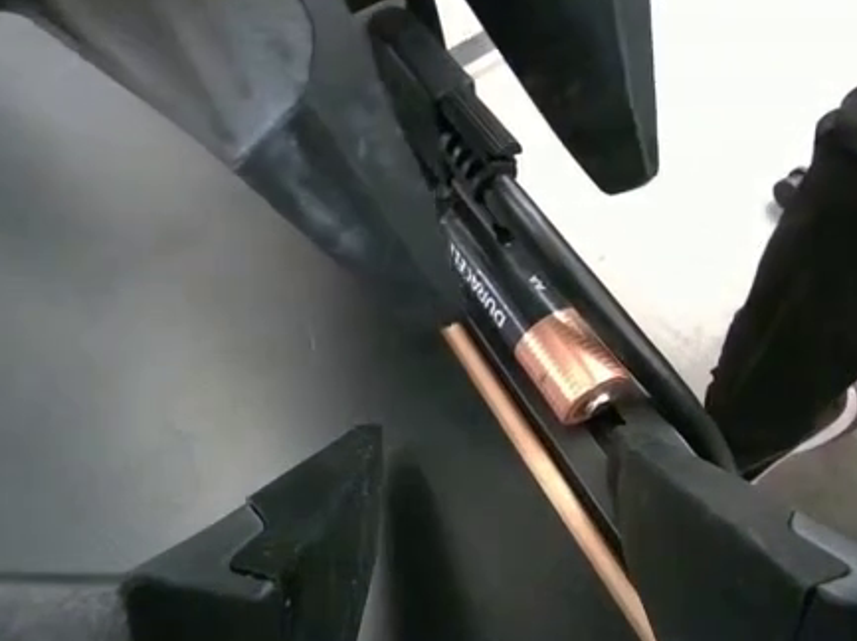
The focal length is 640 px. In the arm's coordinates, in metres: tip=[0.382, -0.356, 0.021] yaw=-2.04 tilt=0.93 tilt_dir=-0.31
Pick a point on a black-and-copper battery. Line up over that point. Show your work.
Black-and-copper battery: pixel (578, 374)
Where the gripper would land: (516, 507)
Offset right in the image ≈ 0.014 m
Offset up in the image ≈ 0.012 m
Image right, in the arm's axes = (cos(yaw), sin(yaw)) = (cos(-2.04), sin(-2.04)) = (-0.452, -0.892)
Image up, in the arm's axes = (-sin(yaw), cos(yaw)) = (0.892, -0.452)
Move = offset right * image right + offset up * image up = 0.014 * (-0.452, -0.892) + 0.012 * (0.892, -0.452) = (0.004, -0.018) m
Target = tip + move = (0.382, -0.356) + (0.004, -0.018) = (0.386, -0.374) m
Length of the move = sqrt(0.004^2 + (-0.018)^2) = 0.018 m
Lined up already (within 0.02 m)? 0.018 < 0.02, so yes
